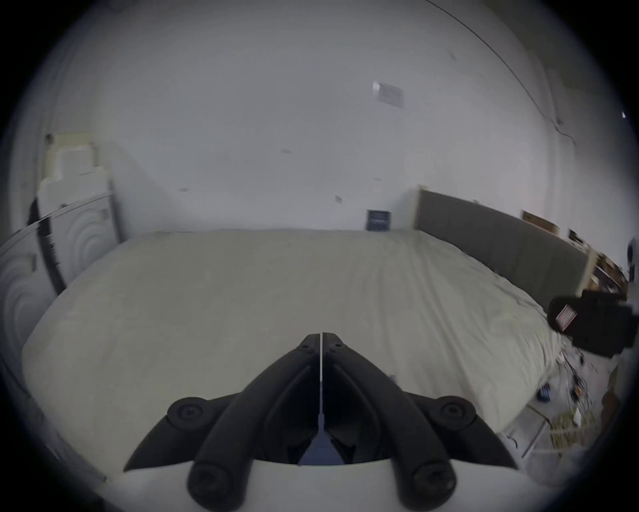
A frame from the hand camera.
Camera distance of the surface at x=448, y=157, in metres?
Roughly 1.177 metres from the viewpoint.

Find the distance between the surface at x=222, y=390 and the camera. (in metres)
Maybe 0.245 metres.

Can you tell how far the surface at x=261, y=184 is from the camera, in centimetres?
Its depth is about 104.7 centimetres.

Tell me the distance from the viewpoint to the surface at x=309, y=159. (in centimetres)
About 104.7 centimetres from the camera.

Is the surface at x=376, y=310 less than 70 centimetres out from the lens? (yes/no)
yes

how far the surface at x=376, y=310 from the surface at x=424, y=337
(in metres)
That's roughly 0.144 metres.

